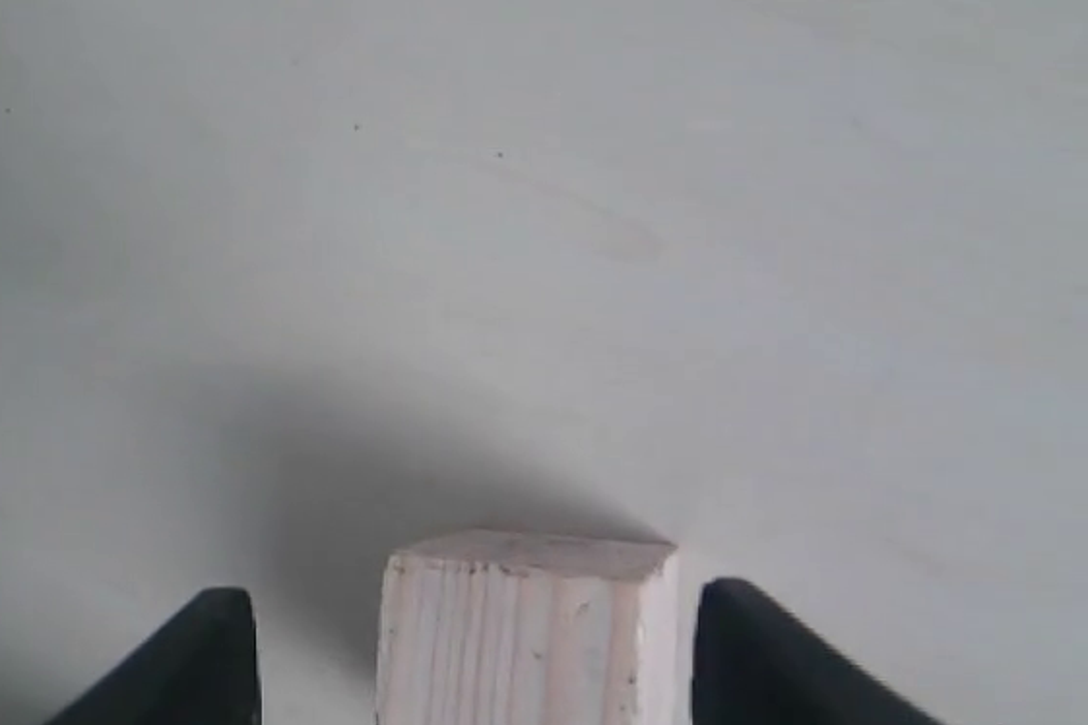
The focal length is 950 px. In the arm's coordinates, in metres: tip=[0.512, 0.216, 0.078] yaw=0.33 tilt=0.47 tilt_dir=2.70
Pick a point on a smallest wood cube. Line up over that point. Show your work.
Smallest wood cube: pixel (526, 663)
Where the gripper would land: (577, 563)
Gap right in the image ≈ -0.007 m
Gap up in the image ≈ -0.019 m
Image right, in the arm's axes = (cos(yaw), sin(yaw)) = (cos(0.33), sin(0.33)) = (0.946, 0.324)
Image up, in the arm's axes = (-sin(yaw), cos(yaw)) = (-0.324, 0.946)
Move = gap right × image right + gap up × image up = -0.007 × (0.946, 0.324) + (-0.019) × (-0.324, 0.946) = (0.000, -0.020) m
Target = tip + move = (0.512, 0.216) + (0.000, -0.020) = (0.512, 0.196) m
Length of the move = √(0.000² + (-0.020)²) = 0.02000 m
Lined up already (within 0.02 m)? 0.02000 ≥ 0.02, so no
